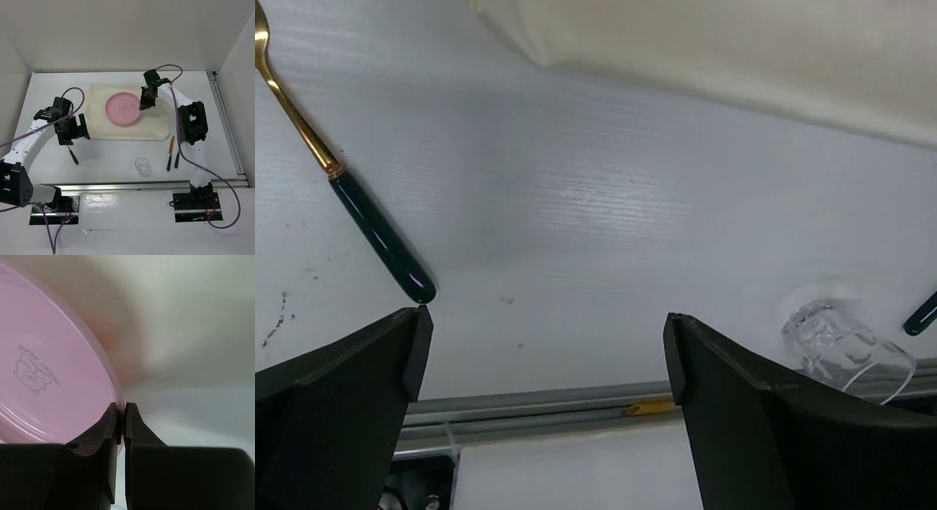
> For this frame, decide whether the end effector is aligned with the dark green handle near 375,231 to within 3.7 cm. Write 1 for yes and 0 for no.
0
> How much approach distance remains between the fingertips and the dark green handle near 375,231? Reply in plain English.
Looks like 7.3 cm.
